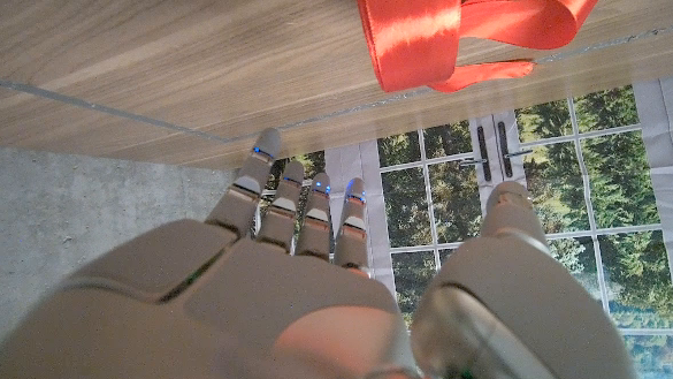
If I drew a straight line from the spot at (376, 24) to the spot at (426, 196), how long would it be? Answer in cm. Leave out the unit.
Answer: 56.6
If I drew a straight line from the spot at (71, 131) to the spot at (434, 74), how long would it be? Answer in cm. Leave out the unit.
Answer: 49.4
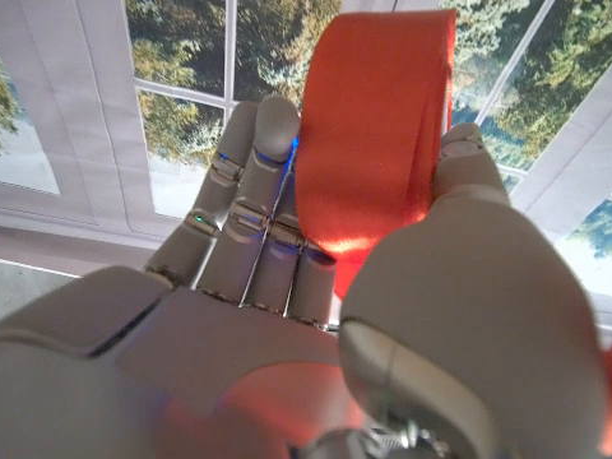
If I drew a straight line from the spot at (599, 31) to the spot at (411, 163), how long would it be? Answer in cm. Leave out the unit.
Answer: 44.0
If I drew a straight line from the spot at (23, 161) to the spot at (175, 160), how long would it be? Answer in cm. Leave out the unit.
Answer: 23.5
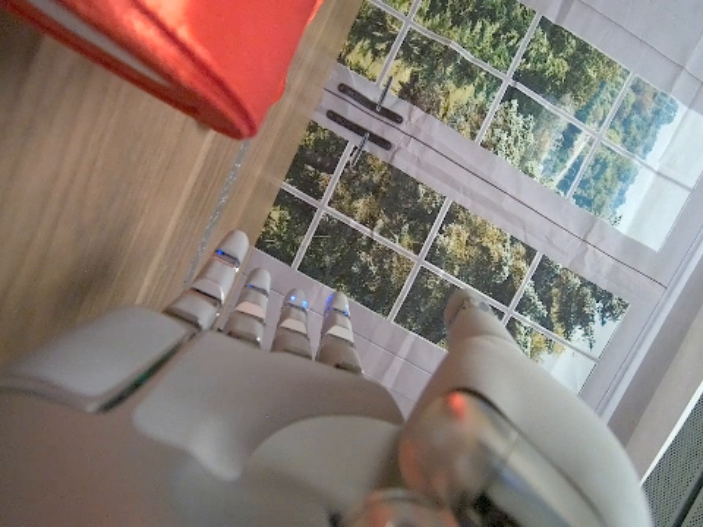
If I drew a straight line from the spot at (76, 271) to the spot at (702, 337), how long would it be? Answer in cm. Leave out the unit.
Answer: 96.3
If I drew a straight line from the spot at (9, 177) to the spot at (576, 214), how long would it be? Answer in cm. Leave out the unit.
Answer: 73.9
